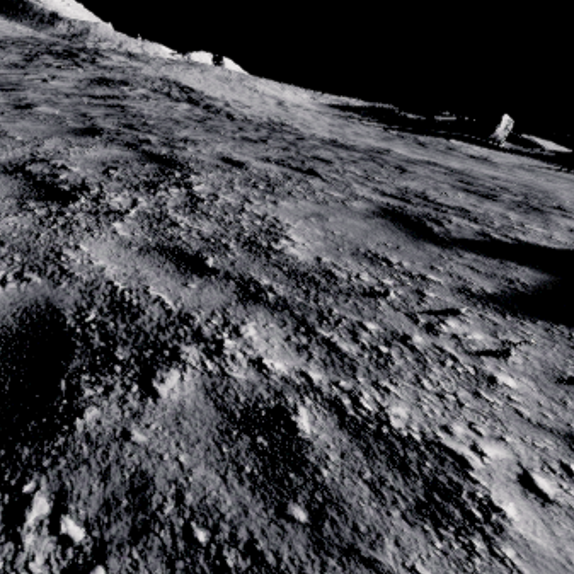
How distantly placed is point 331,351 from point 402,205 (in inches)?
159

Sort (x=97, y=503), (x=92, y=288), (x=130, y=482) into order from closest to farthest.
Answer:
(x=97, y=503)
(x=130, y=482)
(x=92, y=288)

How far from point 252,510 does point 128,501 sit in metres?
0.29

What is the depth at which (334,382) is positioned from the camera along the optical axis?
6.70 ft

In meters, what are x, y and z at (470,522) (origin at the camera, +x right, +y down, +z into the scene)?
(0.43, 0.55, 1.57)

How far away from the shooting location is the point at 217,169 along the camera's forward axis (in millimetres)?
5738

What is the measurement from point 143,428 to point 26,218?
184 cm

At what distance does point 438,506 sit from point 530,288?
8.56 feet

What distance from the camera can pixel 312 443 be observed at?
1.67 meters

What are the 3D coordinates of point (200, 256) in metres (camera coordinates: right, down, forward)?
(-0.48, -0.17, 2.94)

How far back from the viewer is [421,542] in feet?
4.74

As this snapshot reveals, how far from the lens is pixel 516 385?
2408 mm

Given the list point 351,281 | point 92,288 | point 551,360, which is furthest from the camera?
point 351,281

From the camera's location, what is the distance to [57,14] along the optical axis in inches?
2047

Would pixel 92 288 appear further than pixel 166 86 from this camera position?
No

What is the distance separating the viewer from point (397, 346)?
2.47 m

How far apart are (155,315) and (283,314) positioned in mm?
599

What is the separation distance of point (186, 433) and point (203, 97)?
22258mm

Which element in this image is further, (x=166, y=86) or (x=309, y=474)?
(x=166, y=86)

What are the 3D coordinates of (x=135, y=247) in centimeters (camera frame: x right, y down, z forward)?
(-81, -21, 282)

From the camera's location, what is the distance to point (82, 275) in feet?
7.63

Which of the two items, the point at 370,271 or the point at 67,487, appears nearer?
the point at 67,487

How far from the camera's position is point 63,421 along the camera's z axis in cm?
144
